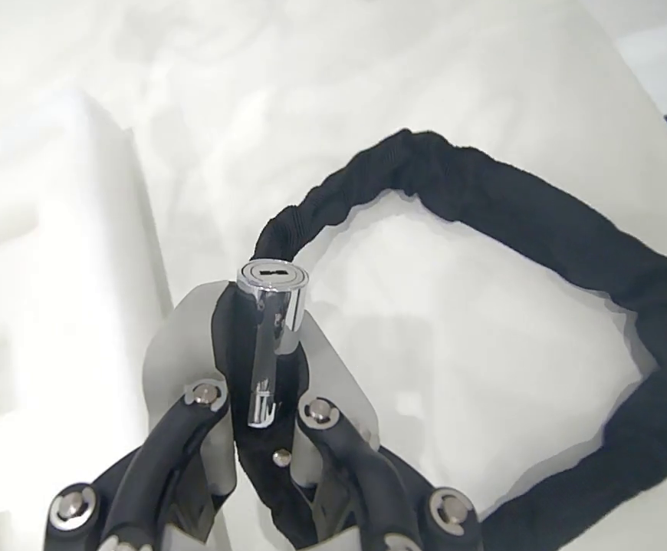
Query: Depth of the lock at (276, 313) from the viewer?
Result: 10.1 centimeters
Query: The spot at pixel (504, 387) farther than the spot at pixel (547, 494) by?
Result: 2.7 centimeters
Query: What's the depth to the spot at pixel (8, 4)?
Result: 29.3 centimeters
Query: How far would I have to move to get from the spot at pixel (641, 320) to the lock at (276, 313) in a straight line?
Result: 16.0 centimeters
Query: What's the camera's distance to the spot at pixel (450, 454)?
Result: 16.6 centimeters
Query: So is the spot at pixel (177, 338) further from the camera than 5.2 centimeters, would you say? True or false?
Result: true
